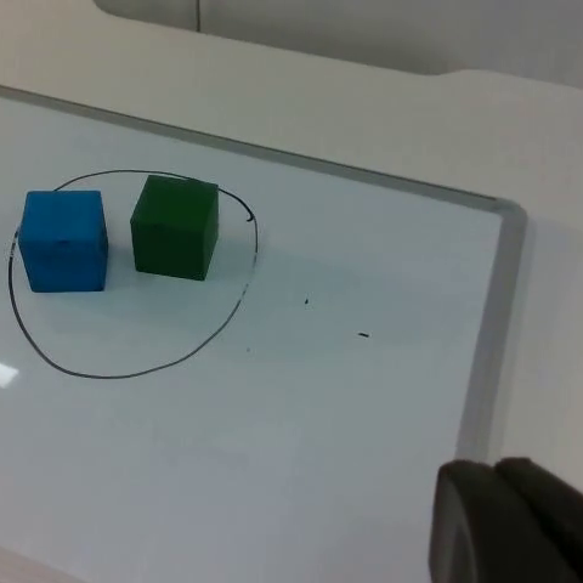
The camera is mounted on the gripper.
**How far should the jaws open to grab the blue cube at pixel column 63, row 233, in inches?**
2.2 in

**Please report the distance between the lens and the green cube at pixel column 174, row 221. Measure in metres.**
0.475 m

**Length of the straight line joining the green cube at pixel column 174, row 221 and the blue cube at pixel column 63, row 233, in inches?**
2.8 in

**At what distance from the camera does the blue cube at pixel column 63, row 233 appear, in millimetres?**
468 mm

